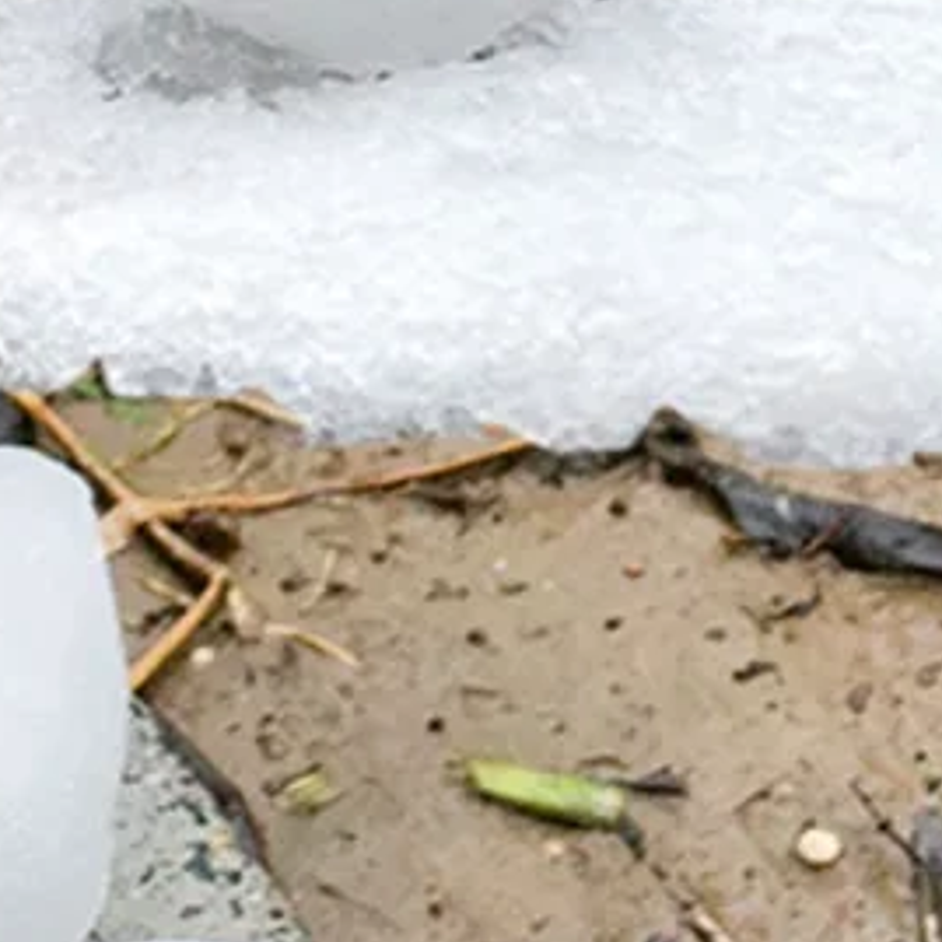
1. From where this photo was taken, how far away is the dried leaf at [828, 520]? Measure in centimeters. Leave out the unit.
48.6
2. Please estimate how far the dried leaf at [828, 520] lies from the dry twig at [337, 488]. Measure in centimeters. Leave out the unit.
4.5
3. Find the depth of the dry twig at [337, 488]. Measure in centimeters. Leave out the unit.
49.4
